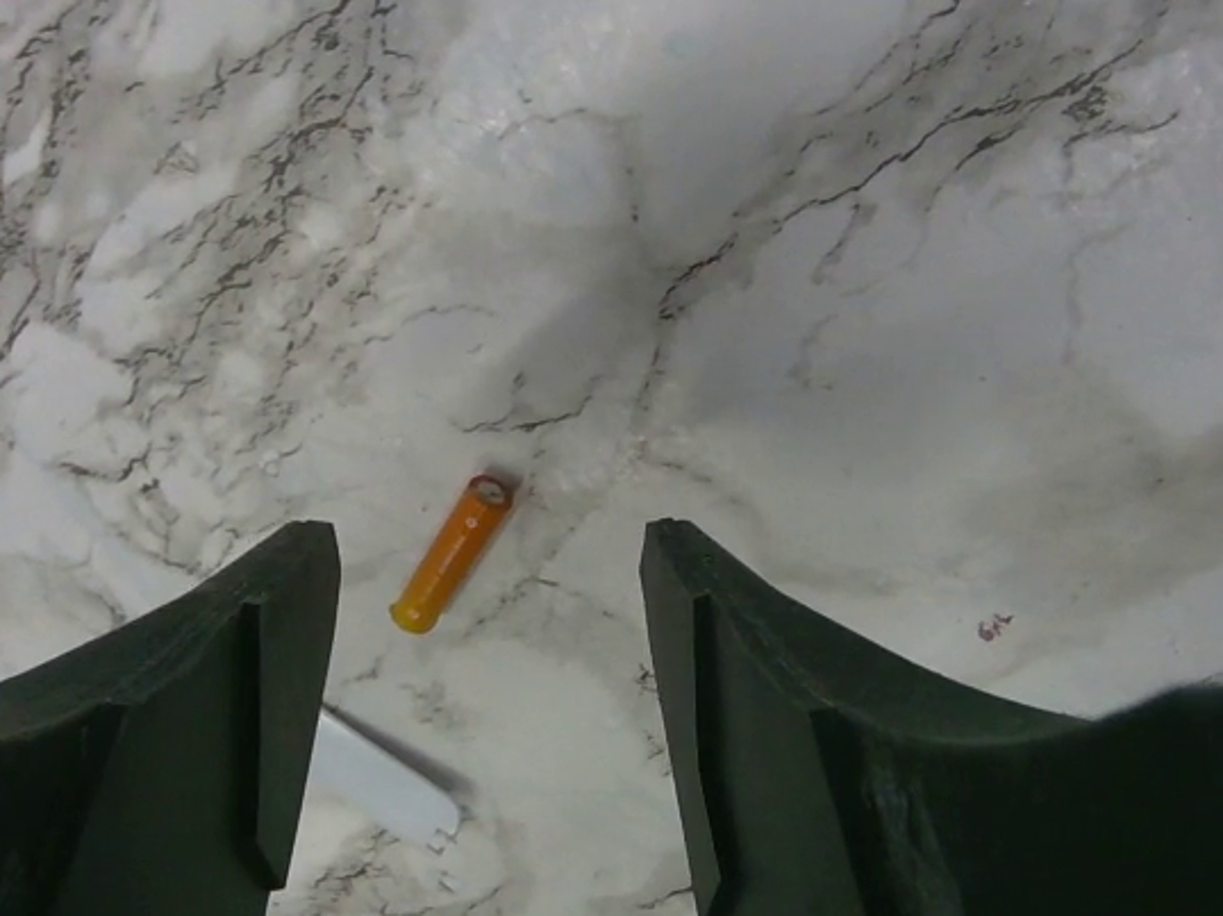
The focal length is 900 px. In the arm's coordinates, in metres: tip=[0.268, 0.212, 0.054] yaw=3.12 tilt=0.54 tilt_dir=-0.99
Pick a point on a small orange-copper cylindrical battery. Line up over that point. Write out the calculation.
Small orange-copper cylindrical battery: pixel (483, 508)
Spot straight below the gripper: (557, 448)
Offset right in the image ≈ -0.014 m
Offset up in the image ≈ -0.012 m
Image right, in the arm's axes = (cos(yaw), sin(yaw)) = (cos(3.12), sin(3.12)) = (-1.000, 0.022)
Image up, in the arm's axes = (-sin(yaw), cos(yaw)) = (-0.022, -1.000)
Move = offset right * image right + offset up * image up = -0.014 * (-1.000, 0.022) + (-0.012) * (-0.022, -1.000) = (0.014, 0.012) m
Goal = tip + move = (0.268, 0.212) + (0.014, 0.012) = (0.282, 0.224) m
Length of the move = sqrt(0.014^2 + 0.012^2) = 0.018 m
Lined up to begin with (within 0.02 m)? 0.018 < 0.02, so yes
